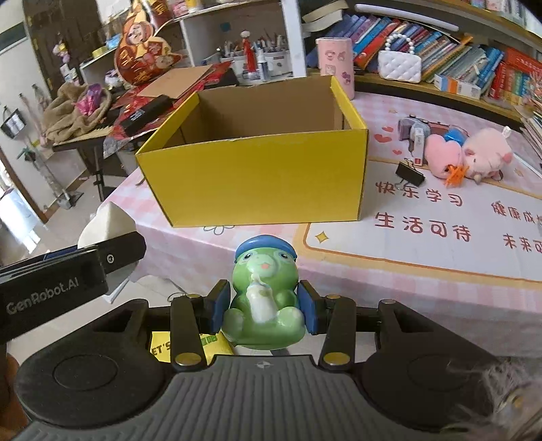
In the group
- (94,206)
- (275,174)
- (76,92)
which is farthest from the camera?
(94,206)

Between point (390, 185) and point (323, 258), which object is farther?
point (390, 185)

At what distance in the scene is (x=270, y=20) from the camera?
76.7cm

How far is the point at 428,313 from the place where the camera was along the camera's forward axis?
21.7 centimetres

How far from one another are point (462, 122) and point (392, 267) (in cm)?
52.3

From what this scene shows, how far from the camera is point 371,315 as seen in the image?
83mm

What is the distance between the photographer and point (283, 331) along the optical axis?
0.109 m

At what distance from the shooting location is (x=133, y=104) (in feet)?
2.375

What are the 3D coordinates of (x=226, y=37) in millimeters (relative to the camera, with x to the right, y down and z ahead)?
(-156, -820, 872)

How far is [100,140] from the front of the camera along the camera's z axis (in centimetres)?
72.7

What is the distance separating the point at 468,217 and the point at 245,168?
1.001ft

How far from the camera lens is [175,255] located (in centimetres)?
36.4

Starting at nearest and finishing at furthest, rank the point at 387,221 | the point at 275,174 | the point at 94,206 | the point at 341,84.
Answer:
the point at 275,174
the point at 387,221
the point at 341,84
the point at 94,206

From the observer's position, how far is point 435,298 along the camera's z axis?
0.675 feet

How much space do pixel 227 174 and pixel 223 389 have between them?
0.758 feet

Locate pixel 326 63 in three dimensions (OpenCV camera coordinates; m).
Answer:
(0.153, -0.389, 0.503)

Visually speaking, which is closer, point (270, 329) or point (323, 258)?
point (270, 329)

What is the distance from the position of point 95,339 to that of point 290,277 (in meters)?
0.100

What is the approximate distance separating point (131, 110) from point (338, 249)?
793 millimetres

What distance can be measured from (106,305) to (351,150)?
54.27 inches

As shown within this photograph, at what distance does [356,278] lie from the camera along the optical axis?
24.0cm

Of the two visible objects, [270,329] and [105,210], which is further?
[105,210]

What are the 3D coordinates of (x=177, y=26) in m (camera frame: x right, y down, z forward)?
(-0.332, -0.777, 0.722)
